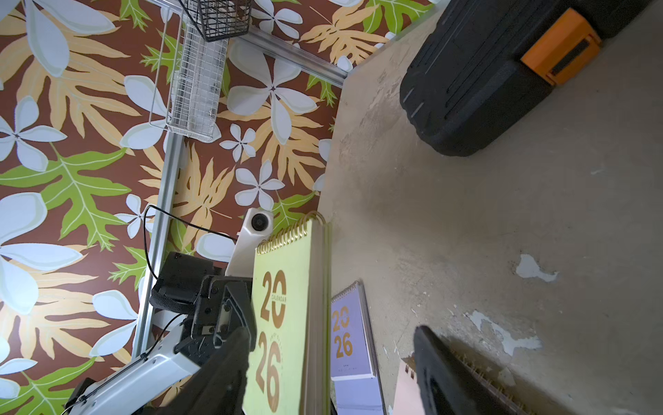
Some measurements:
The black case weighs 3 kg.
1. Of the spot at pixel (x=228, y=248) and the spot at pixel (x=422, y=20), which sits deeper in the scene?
The spot at pixel (x=228, y=248) is the more distant one.
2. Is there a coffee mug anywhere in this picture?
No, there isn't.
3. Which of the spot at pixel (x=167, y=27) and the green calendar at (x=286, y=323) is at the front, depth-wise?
It looks like the green calendar at (x=286, y=323) is nearer.
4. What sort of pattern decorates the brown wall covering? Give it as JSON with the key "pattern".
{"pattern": "flowers and leaves"}
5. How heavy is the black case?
3 kg
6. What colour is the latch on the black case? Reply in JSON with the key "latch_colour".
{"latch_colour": "orange"}
